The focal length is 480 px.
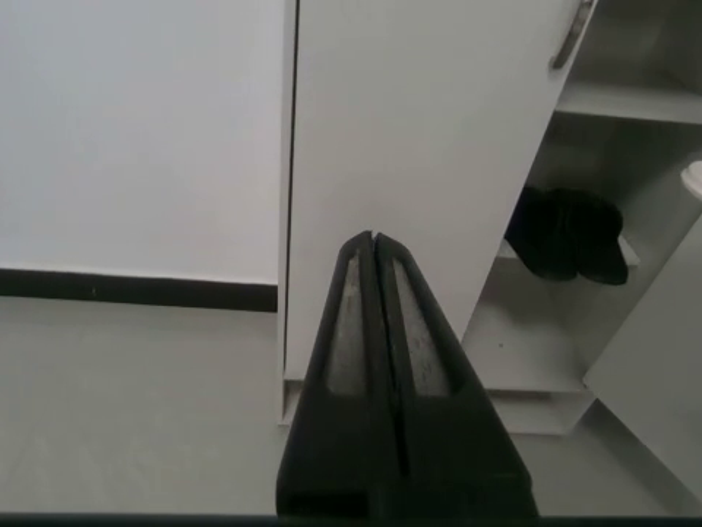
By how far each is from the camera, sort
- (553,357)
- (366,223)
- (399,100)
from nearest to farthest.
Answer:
(399,100)
(366,223)
(553,357)

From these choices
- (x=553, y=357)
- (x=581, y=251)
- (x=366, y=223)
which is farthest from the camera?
(x=553, y=357)

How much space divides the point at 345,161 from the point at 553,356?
615 mm

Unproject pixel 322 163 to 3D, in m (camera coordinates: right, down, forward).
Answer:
(-0.033, -0.114, 0.541)

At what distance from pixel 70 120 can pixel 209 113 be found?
0.247m

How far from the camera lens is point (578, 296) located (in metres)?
0.938

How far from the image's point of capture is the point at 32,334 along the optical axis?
99.5 centimetres

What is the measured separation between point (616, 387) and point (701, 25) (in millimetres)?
559

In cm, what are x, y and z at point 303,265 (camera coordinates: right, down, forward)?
(-6.5, 0.3, 63.7)

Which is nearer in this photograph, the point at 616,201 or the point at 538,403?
the point at 616,201

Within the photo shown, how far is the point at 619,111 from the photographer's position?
597 millimetres

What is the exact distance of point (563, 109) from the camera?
23.12 inches

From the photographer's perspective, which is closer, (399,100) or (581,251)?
(399,100)

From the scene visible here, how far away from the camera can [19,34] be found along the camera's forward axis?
2.390 feet

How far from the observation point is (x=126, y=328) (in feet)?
3.394

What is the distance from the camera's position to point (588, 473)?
3.057ft

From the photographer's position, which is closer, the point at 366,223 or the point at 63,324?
the point at 366,223

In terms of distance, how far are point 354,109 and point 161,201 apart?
56.6cm

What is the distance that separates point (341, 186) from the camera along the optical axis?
563mm

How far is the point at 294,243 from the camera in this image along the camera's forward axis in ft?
2.007

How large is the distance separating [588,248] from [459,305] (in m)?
0.234

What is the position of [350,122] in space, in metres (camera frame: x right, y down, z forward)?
(-0.002, -0.151, 0.511)

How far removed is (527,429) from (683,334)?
37.7 cm
